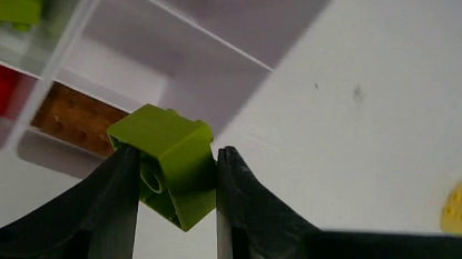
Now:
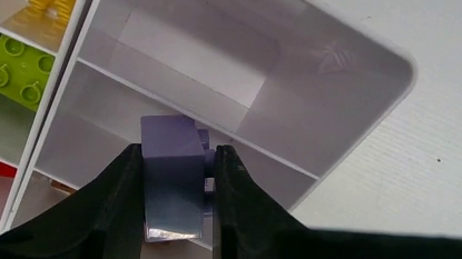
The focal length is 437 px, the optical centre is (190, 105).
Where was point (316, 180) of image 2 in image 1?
[271, 71]
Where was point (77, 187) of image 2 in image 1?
[88, 93]
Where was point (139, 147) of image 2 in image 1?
on the gripper
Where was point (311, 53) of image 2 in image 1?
out of view
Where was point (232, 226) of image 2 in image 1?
on the gripper
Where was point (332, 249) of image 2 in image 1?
on the gripper
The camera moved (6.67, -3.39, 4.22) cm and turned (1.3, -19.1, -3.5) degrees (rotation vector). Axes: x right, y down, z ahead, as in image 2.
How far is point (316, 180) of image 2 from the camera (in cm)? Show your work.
Match in image 1: (271, 71)
Lens distortion: small
Without the rotation = (271, 71) rotated by (-1.3, 19.1, 3.5) degrees = (440, 88)
Parallax in x = 440 - 316 = 124 px
Pixels from centre = 440 - 190 = 250 px
Depth = (focal length * move right - pixels from centre * move ahead) / parallax = (437 * 6.67 - 250 * 4.22) / 124 = (2914.79 - 1055) / 124 = 1859.79 / 124 = 15.0 cm
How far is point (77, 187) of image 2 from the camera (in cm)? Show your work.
Match in image 1: (88, 93)
Lens distortion: small
Without the rotation = (88, 93) rotated by (-1.3, 19.1, 3.5) degrees = (236, 102)
Parallax in x = 236 - 77 = 159 px
Pixels from centre = 236 - 190 = 46 px
Depth = (focal length * move right - pixels from centre * move ahead) / parallax = (437 * 6.67 - 46 * 4.22) / 159 = (2914.79 - 194.12) / 159 = 2720.67 / 159 = 17.1 cm
